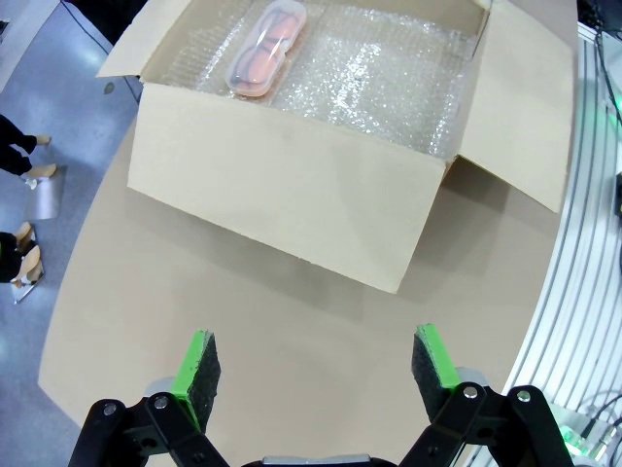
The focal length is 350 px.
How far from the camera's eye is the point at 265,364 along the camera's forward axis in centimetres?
37.5

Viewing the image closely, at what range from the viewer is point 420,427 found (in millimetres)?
336

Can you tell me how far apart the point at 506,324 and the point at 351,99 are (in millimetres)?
323

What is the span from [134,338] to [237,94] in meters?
0.344

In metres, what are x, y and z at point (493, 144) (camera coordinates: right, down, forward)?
(0.165, -0.085, 0.281)

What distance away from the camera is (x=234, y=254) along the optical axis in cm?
40.4

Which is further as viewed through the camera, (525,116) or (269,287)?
(269,287)

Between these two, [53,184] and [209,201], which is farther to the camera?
[53,184]

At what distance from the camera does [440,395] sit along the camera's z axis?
94 millimetres

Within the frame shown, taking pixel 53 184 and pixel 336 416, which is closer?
pixel 336 416

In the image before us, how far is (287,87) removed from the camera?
427mm

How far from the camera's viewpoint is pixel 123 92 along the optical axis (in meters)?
1.681

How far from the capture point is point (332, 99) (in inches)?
16.30

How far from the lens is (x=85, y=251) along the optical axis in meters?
0.442

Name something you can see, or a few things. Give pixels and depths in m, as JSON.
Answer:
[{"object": "pink case", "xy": [267, 51], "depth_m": 0.420}]

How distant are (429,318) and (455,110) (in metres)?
0.241

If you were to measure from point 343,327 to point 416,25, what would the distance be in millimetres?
414

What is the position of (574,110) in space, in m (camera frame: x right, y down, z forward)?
(0.382, -0.186, 0.382)
